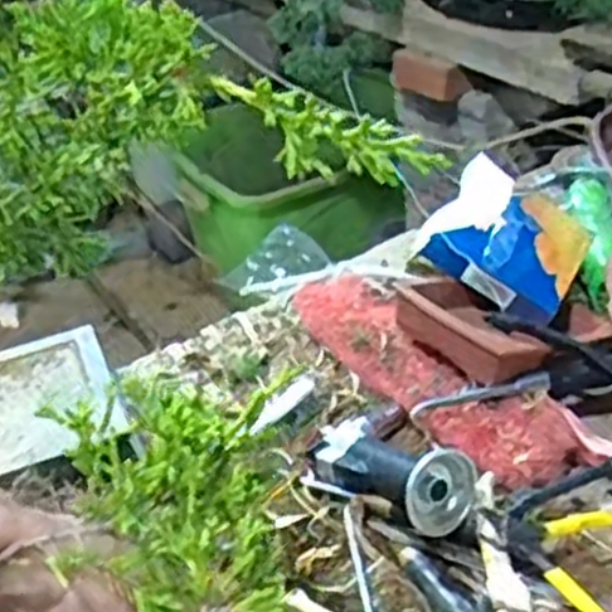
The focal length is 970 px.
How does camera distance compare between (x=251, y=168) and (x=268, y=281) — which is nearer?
(x=268, y=281)

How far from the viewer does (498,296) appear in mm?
711

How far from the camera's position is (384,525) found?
1.923 ft

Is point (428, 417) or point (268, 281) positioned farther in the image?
point (268, 281)

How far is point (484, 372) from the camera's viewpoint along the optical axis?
0.643 m

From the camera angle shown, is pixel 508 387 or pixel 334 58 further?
pixel 334 58

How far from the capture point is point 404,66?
1.492m

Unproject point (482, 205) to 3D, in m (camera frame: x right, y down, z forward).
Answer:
(0.141, -0.080, 0.770)

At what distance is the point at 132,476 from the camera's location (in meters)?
0.620

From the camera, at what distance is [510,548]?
0.529m

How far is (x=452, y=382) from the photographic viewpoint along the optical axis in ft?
2.177

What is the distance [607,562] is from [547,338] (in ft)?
0.523

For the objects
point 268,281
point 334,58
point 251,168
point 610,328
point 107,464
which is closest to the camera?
point 107,464

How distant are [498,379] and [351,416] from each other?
11.7 cm

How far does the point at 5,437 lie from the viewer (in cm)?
64.0

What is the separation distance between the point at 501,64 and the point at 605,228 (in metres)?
0.634

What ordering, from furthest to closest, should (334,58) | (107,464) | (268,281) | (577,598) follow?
(334,58) > (268,281) > (107,464) > (577,598)

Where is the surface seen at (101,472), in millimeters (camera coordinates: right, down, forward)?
(-126, 104, 620)

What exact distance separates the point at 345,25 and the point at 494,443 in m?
1.007

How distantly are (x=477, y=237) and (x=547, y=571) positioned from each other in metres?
0.279

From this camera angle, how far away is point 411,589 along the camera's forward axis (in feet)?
1.799

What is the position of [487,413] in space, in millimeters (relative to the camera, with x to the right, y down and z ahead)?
(120, 71, 634)

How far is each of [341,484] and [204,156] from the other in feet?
4.150
